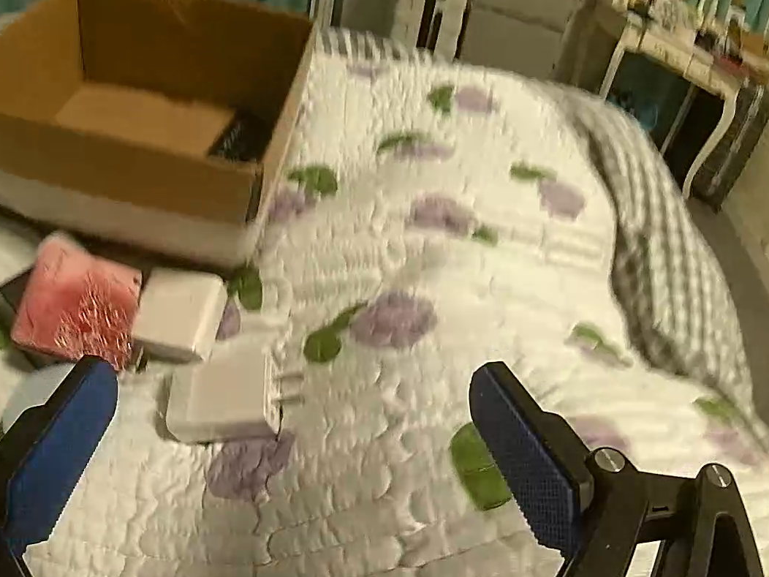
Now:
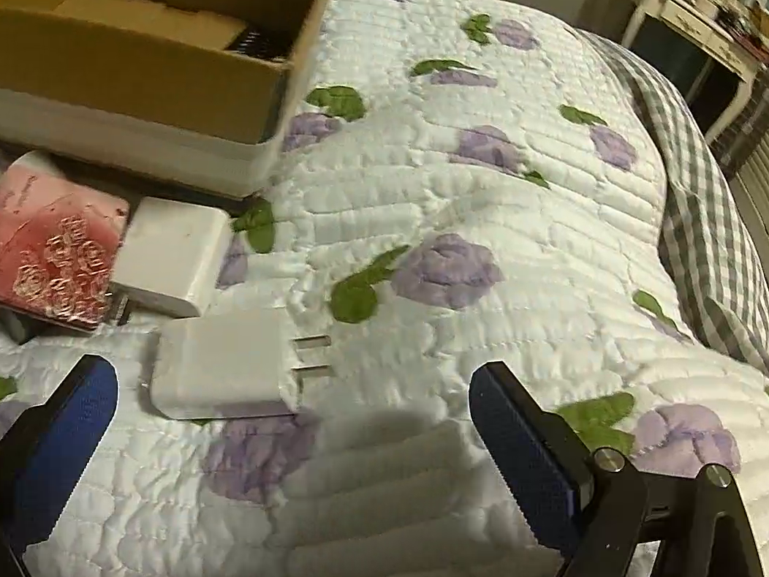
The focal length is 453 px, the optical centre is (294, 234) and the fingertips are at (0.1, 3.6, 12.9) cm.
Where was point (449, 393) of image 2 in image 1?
[389, 413]
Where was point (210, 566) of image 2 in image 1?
[212, 550]
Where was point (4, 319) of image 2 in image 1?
[40, 363]
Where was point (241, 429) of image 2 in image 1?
[236, 447]
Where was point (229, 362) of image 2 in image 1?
[225, 395]
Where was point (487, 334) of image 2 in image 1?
[421, 368]
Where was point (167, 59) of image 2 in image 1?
[165, 163]
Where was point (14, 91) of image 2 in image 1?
[42, 182]
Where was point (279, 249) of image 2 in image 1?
[265, 307]
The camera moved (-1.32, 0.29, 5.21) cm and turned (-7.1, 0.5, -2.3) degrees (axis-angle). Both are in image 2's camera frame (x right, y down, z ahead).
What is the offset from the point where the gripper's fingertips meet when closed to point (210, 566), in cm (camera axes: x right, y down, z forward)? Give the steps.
In image 1: (212, 550)
Lens distortion: noticeable, but triangulation still works here
With the camera's turn undone = (212, 550) rotated by (7.1, -0.5, 2.3) degrees = (203, 470)
Disparity in y = 470 - 566 = -96 px
Pixels from centre = 470 - 234 = 236 px
Depth = (focal length * move down - pixels from centre * move ahead) / disparity = (453 * 0.29 - 236 * 5.21) / (-96) = (131.37 - 1229.56) / (-96) = -1098.19 / (-96) = 11.4 cm
Right of the camera ≈ -2.7 cm
Down from the camera ≈ 10.6 cm
From the fingertips = (right, down, depth) - fingertips = (-2.7, 10.6, 11.4) - (0.1, 3.6, 12.9) = (-2.8, 7.0, -1.5) cm
Between the fingers? no
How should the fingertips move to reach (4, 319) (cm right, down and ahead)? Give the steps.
In image 1: (40, 363)
Lens distortion: too large to triangulate
Estimated depth ≈ 17.3 cm
Right of the camera ≈ -13.3 cm
Down from the camera ≈ 3.9 cm
From the fingertips = (right, down, depth) - fingertips = (-13.3, 3.9, 17.3) - (0.1, 3.6, 12.9) = (-13.4, 0.3, 4.4) cm
Between the fingers? no
